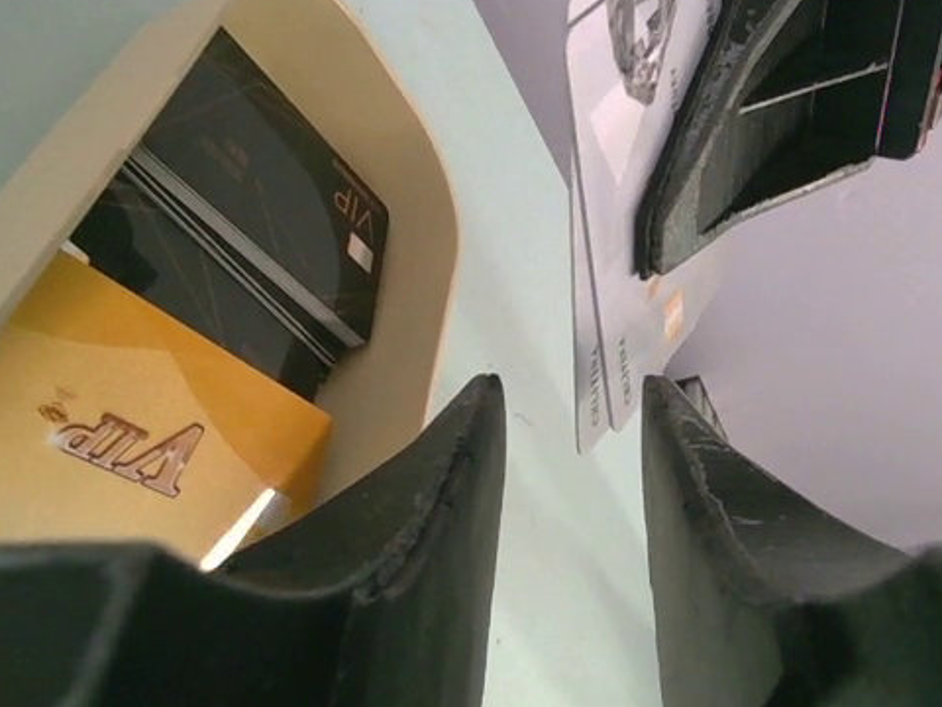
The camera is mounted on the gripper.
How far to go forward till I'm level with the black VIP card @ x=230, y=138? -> 82mm.
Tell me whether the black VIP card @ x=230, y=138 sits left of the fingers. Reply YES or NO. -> YES.
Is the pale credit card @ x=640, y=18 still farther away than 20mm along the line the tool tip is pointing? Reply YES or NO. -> YES.
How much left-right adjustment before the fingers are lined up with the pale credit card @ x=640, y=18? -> 11mm to the right.
